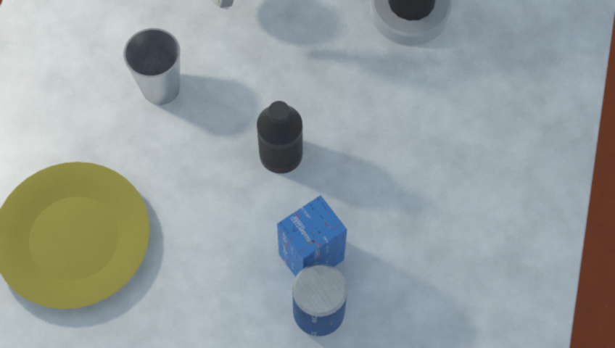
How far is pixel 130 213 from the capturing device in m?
1.62

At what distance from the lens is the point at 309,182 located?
1.65 metres

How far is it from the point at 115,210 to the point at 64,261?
104 millimetres

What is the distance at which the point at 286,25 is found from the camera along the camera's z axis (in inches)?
69.27

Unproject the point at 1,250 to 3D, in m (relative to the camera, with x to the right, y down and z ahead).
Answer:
(-0.443, 0.111, 1.585)

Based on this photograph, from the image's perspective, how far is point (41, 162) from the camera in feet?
5.45

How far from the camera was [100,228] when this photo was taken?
1.62 meters

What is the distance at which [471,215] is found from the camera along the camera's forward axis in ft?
5.35

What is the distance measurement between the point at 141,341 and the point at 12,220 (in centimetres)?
26.7

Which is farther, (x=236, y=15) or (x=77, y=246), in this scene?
(x=236, y=15)

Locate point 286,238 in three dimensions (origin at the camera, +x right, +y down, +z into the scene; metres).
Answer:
(-0.029, 0.087, 1.489)

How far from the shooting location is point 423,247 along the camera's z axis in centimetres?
161.0

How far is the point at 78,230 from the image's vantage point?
1.61 metres

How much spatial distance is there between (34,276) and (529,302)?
0.71 m

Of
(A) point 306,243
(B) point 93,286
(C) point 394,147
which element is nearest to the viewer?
(A) point 306,243

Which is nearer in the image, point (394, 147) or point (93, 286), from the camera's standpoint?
point (93, 286)

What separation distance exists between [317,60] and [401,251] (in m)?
0.34
